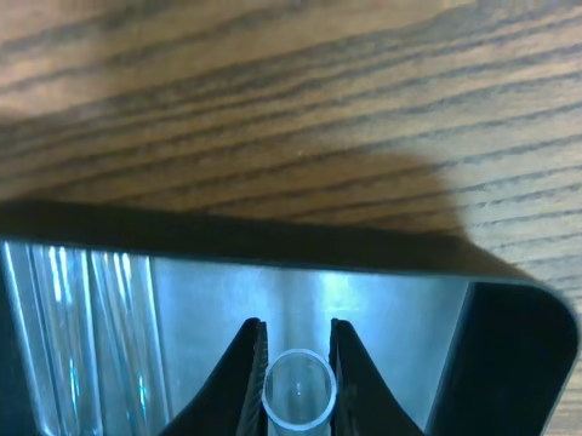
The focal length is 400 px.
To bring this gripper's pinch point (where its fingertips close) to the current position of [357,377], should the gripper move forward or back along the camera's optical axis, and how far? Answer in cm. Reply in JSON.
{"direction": "back", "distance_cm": 2.5}

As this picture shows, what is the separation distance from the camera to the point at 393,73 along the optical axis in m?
0.117

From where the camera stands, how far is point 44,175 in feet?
0.424

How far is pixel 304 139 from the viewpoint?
12.3 cm

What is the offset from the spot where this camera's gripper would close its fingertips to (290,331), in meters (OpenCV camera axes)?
(-0.003, 0.010, 0.047)

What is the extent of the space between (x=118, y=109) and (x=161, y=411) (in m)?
0.120

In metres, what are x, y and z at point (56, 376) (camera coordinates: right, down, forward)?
(-0.092, 0.062, 0.156)

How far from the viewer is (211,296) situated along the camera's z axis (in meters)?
0.142

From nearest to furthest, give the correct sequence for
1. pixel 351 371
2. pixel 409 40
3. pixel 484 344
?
pixel 351 371 → pixel 409 40 → pixel 484 344

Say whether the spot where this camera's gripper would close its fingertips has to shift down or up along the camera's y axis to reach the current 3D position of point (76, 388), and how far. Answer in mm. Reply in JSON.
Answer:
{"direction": "down", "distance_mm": 36}

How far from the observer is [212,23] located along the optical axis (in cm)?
11.3

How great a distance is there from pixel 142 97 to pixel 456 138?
0.097 m

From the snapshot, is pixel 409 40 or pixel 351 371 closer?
pixel 351 371

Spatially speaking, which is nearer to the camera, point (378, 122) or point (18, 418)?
point (378, 122)

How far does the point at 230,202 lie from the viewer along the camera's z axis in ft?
0.430

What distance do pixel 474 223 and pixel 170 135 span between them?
0.104m

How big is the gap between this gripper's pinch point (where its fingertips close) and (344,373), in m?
0.024

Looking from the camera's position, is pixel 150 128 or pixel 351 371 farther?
pixel 150 128

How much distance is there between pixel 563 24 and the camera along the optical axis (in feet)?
0.367

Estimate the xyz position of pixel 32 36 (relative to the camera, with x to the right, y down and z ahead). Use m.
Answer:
(-0.075, -0.053, 0.117)

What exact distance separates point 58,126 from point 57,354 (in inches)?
3.42

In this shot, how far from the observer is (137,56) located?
11.6 cm

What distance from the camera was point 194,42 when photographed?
11.5 cm

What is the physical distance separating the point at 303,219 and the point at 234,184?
0.025m

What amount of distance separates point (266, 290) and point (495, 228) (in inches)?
3.21

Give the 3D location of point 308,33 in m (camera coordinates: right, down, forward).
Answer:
(0.005, -0.053, 0.114)

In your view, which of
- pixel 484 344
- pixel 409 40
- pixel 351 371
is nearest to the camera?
pixel 351 371
